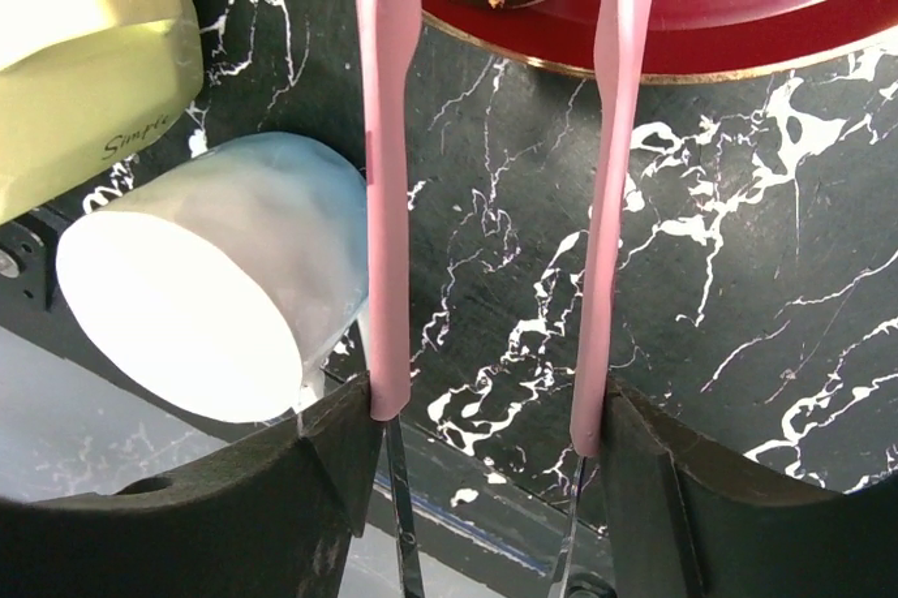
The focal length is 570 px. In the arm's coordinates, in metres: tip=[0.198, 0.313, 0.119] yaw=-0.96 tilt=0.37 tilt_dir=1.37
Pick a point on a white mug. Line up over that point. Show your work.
White mug: pixel (213, 274)
Spot straight below the gripper: (558, 220)
Error right in the image ~ -0.089 m
Error up in the image ~ 0.014 m (as if seen from straight overhead; perspective puts the point's pixel below the landing spot)
Image right, in the arm's axes = (cos(yaw), sin(yaw)) = (cos(-0.96), sin(-0.96)) = (0.574, -0.819)
Image up, in the arm's axes = (-sin(yaw), cos(yaw)) = (0.819, 0.574)
Move = error right * image right + error up * image up = -0.089 * (0.574, -0.819) + 0.014 * (0.819, 0.574) = (-0.040, 0.081) m
Target = tip + move = (0.198, 0.313) + (-0.040, 0.081) = (0.158, 0.394) m
Length of the move = sqrt((-0.040)**2 + 0.081**2) = 0.090 m
Lined up before moving (within 0.02 m)? 0.090 >= 0.02, so no
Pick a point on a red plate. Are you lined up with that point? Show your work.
Red plate: pixel (720, 39)
Spot straight below the gripper: (558, 220)
Error right in the image ~ 0.050 m
Error up in the image ~ 0.073 m
Image right, in the arm's axes = (cos(yaw), sin(yaw)) = (cos(-0.96), sin(-0.96)) = (0.574, -0.819)
Image up, in the arm's axes = (-sin(yaw), cos(yaw)) = (0.819, 0.574)
Move = error right * image right + error up * image up = 0.050 * (0.574, -0.819) + 0.073 * (0.819, 0.574) = (0.088, 0.001) m
Target = tip + move = (0.198, 0.313) + (0.088, 0.001) = (0.286, 0.314) m
Length of the move = sqrt(0.088**2 + 0.001**2) = 0.088 m
Lined up (within 0.02 m)? 0.088 >= 0.02, so no
